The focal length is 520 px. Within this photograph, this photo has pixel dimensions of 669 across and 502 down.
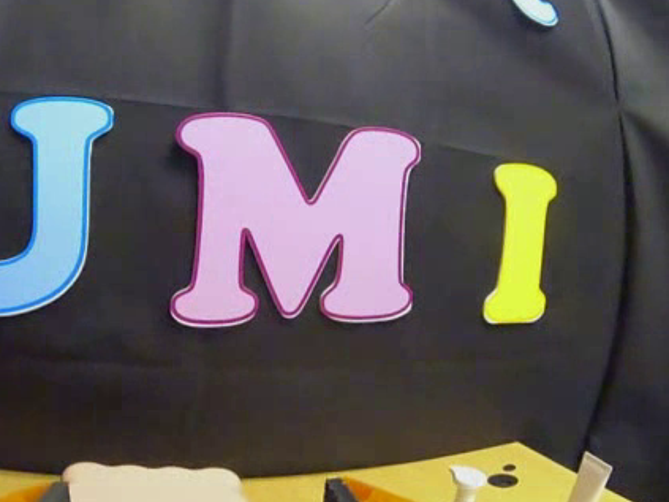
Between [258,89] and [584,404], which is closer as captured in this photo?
[258,89]

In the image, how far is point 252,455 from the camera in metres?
0.741

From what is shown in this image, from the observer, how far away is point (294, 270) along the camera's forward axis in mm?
725

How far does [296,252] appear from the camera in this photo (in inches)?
28.48

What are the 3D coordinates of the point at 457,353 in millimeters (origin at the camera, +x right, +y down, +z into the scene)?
(220, 197, 860)

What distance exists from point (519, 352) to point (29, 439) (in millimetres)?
861

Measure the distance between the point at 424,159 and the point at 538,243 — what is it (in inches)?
11.78

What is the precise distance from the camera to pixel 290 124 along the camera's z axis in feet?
2.368

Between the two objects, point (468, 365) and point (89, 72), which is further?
point (468, 365)

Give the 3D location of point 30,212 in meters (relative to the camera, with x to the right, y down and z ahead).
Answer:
(-0.390, -0.058, 0.581)

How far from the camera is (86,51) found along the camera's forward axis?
23.62 inches

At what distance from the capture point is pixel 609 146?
38.47 inches

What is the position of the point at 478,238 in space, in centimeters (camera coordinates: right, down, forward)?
(24.8, -2.4, 85.3)

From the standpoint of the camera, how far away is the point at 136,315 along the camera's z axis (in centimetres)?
65.9

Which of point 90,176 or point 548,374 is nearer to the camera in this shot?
point 90,176

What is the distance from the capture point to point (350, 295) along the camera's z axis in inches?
30.00

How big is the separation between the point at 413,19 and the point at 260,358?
2.193 ft

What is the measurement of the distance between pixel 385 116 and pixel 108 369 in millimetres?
595

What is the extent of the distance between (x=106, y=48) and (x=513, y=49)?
28.00 inches

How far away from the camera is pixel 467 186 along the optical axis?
83.7cm

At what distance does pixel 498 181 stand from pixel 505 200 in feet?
0.128
